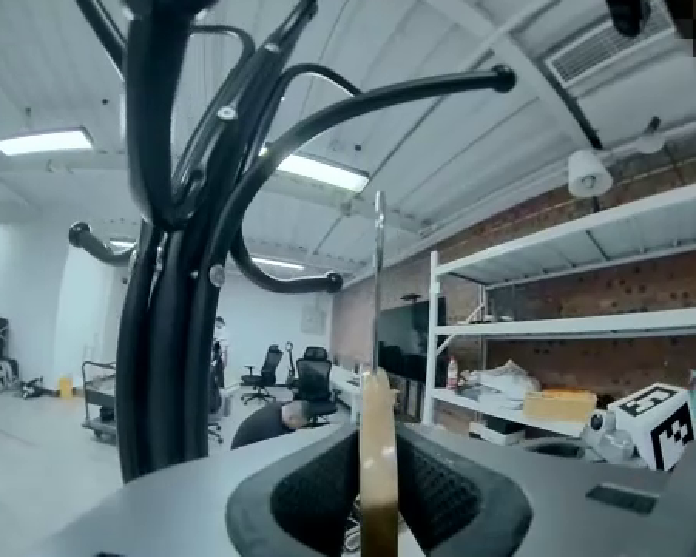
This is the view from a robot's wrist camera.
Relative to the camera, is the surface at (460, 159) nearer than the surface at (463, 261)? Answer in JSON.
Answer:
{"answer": false}
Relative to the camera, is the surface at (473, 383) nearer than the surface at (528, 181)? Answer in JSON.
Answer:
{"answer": true}
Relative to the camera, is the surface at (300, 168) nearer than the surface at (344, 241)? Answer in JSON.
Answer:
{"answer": true}
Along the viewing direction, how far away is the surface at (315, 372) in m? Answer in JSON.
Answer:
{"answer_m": 3.1}
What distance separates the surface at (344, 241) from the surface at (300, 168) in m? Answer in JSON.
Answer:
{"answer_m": 2.2}
